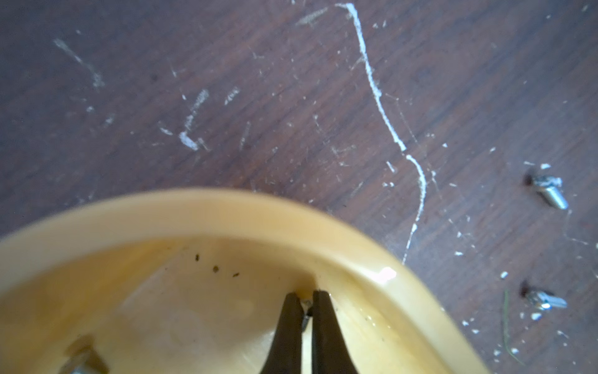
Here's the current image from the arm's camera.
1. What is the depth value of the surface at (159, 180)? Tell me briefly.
The distance from the camera to the surface at (159, 180) is 0.088 m.
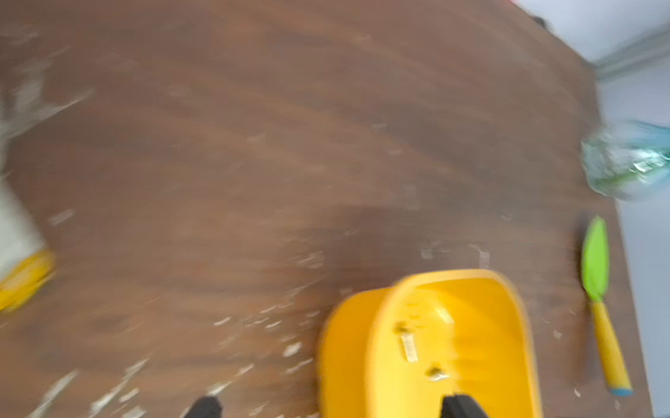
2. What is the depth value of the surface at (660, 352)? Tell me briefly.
The distance from the camera to the surface at (660, 352) is 0.638 m.
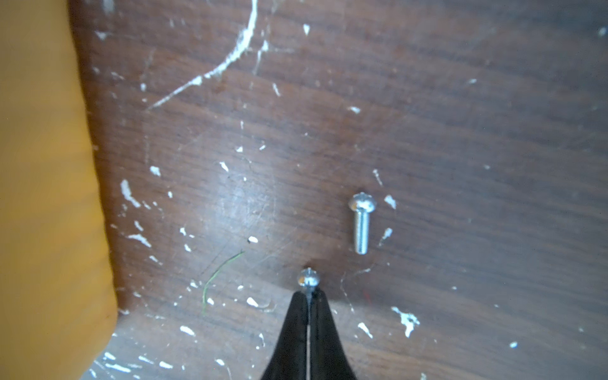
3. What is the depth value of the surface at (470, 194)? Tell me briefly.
The distance from the camera to the surface at (470, 194) is 0.078 m.
